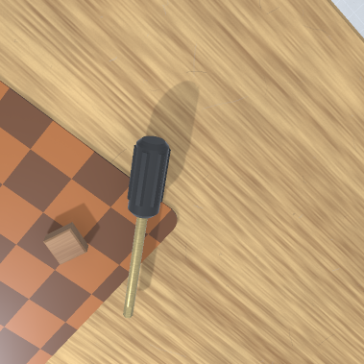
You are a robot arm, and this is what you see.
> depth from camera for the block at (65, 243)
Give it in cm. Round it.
38 centimeters
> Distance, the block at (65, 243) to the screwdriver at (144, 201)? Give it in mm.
65 millimeters
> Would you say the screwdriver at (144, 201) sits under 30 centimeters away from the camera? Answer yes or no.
no
